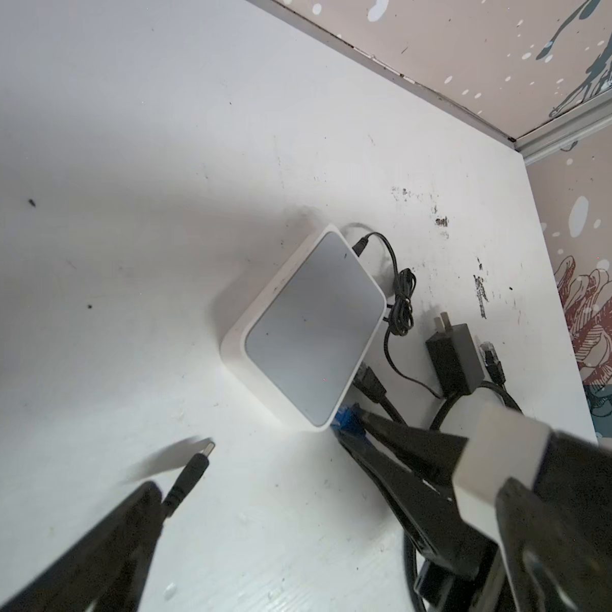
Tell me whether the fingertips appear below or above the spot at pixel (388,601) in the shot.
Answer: The fingertips appear above the spot at pixel (388,601) in the shot.
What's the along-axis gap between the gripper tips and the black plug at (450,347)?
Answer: 17.3 centimeters along the approach axis.
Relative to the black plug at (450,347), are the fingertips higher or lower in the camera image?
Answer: In the camera image, the fingertips appear lower than the black plug at (450,347).
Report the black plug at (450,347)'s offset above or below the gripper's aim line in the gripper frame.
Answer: Move the gripper 7.3 centimeters down.
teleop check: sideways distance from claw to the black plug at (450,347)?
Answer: 10.4 centimeters right.
